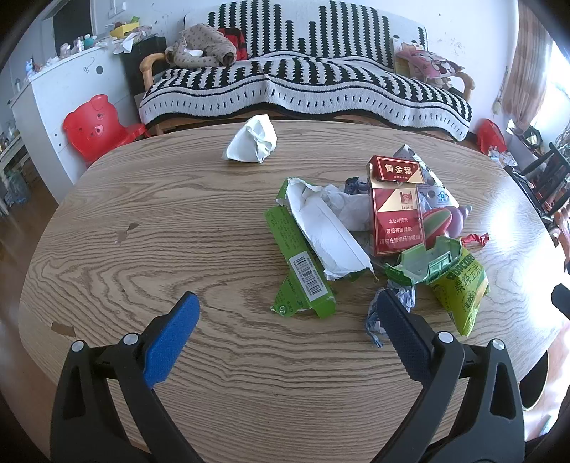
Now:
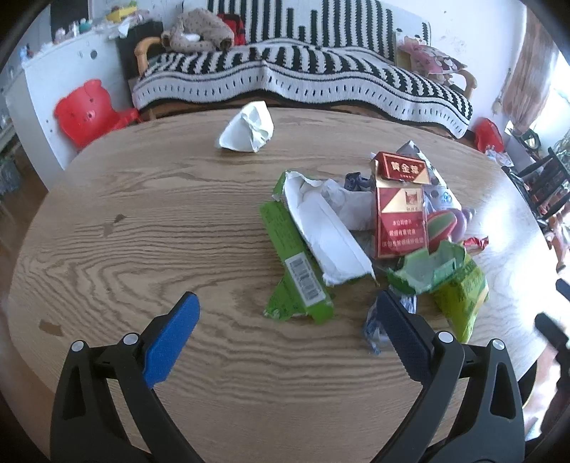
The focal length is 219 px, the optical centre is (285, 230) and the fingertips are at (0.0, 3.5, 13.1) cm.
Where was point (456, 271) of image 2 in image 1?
[453, 264]
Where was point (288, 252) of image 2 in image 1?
[291, 251]
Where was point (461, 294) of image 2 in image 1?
[459, 286]
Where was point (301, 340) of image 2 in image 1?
[305, 334]
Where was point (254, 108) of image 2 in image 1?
[257, 121]
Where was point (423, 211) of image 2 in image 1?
[418, 209]
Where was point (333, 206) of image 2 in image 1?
[333, 209]
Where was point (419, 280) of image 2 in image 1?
[416, 274]
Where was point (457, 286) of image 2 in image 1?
[455, 278]
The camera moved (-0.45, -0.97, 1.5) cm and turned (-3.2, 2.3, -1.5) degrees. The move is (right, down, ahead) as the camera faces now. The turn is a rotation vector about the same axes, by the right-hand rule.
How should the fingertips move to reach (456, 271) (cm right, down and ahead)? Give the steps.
Match in image 1: (453, 264)
Lens distortion: too large to triangulate
Depth ≈ 13.9 cm
Right of the camera ≈ 14.2 cm
Down from the camera ≈ 3.3 cm
Offset = (right, down, depth) - fingertips = (14.2, 3.3, 13.9) - (0.0, 3.5, 13.1) = (14.2, -0.2, 0.8) cm
Between the fingers? no
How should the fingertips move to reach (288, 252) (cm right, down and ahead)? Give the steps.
Match in image 1: (291, 251)
Lens distortion: small
Corrected for the turn = (291, 251) rotated by (3.2, -2.3, 1.5) degrees = (282, 239)
Parallax in y = 239 - 252 = -13 px
Pixels from centre = 239 - 230 = 9 px
Depth = (focal length * move down - pixels from centre * move ahead) / parallax = (219 * (-0.97) - 9 * 1.5) / (-13) = (-212.43 - 13.5) / (-13) = -225.93 / (-13) = 17.4 cm
Right of the camera = (x - centre x) * depth / focal length = (288 - 285) * 17.4 / 219 = 0.2 cm
Down from the camera = (y - centre y) * depth / focal length = (252 - 230) * 17.4 / 219 = 1.7 cm
Offset = (right, down, depth) - fingertips = (0.2, 1.7, 17.4) - (0.0, 3.5, 13.1) = (0.2, -1.8, 4.3) cm
Between the fingers? no
